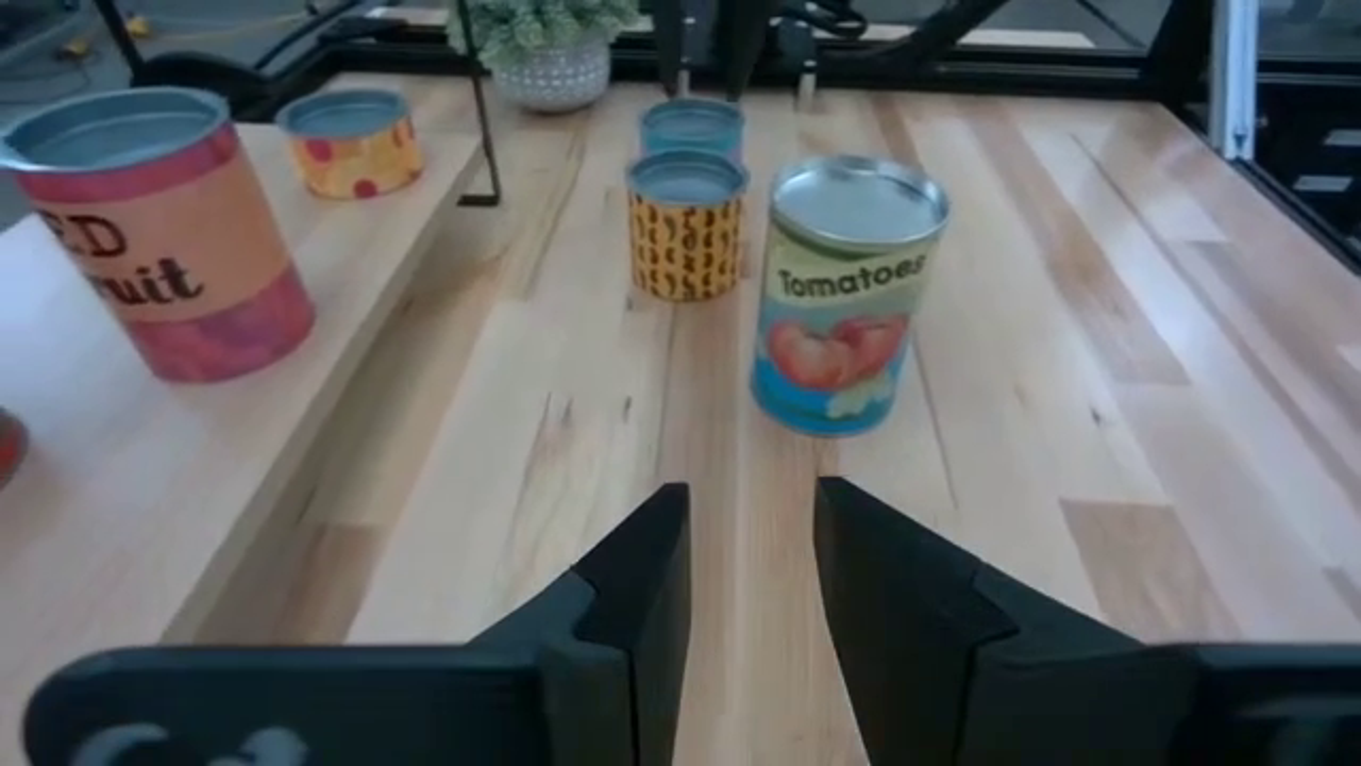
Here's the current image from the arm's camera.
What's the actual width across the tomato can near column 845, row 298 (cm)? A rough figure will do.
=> Roughly 6 cm
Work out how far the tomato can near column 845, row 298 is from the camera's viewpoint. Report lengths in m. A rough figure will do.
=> Roughly 0.25 m
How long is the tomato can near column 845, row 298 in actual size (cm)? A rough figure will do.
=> Roughly 11 cm
